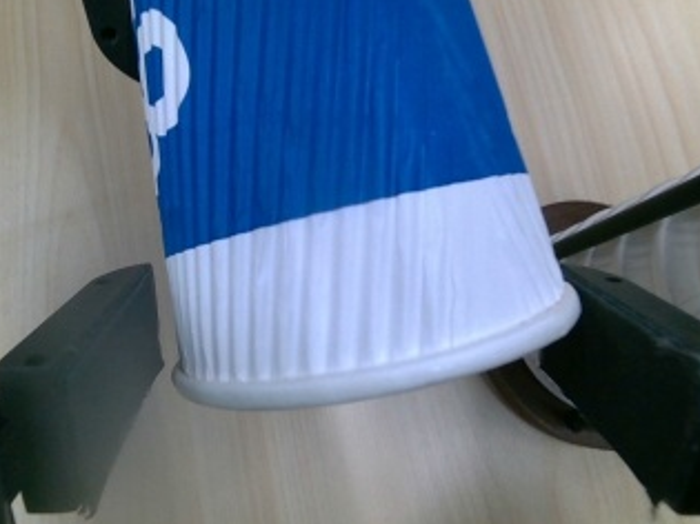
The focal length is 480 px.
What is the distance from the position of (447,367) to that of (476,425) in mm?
155

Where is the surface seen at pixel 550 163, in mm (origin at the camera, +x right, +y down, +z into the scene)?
(96, -48, 241)

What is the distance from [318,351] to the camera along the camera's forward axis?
0.07 metres

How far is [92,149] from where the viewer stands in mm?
201

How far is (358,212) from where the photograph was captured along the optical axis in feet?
0.23

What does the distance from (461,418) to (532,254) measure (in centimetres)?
14.9

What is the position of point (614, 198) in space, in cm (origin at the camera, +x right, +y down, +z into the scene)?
(12.6, -3.1, 24.3)

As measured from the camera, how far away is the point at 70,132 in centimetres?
20.1

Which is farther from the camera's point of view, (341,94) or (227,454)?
(227,454)

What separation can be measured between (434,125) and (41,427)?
0.227 feet

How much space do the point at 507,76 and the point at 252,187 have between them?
218 millimetres

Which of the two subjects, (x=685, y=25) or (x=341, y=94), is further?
(x=685, y=25)

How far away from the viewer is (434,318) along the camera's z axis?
0.223 ft

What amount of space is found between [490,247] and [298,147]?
31 mm

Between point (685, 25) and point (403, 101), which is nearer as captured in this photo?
point (403, 101)

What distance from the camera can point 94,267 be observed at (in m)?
0.19

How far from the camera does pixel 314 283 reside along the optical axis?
2.69 inches

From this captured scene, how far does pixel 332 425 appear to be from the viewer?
195 mm

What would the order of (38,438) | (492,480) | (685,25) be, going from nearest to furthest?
(38,438) → (492,480) → (685,25)

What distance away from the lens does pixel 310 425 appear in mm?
194

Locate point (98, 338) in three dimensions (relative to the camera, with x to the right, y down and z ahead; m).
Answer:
(-0.039, 0.012, 0.071)

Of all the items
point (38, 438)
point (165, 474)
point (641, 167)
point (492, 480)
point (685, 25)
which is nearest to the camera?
point (38, 438)

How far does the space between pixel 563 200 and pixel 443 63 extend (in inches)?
7.44
